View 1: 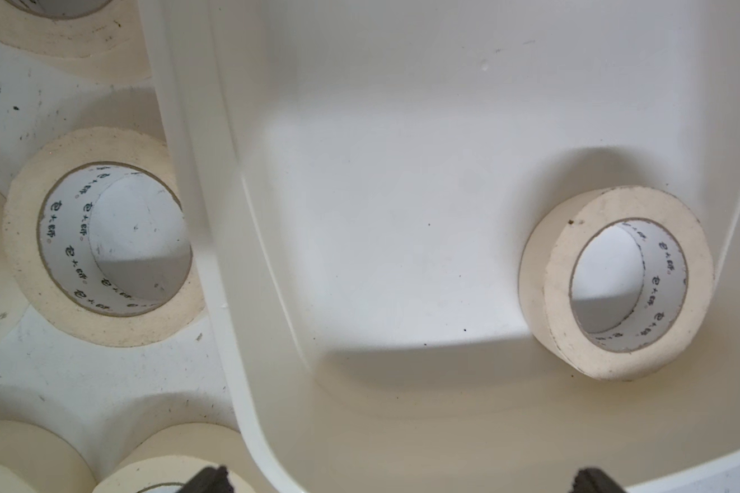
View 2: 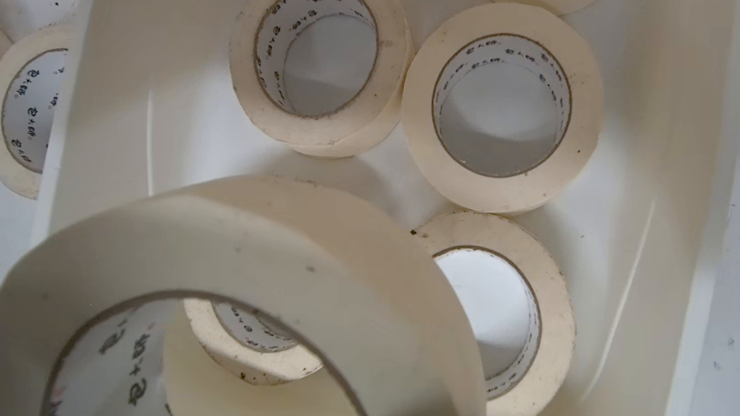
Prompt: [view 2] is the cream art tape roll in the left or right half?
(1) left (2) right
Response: (2)

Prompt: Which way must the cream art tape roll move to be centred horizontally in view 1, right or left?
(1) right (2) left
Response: (2)

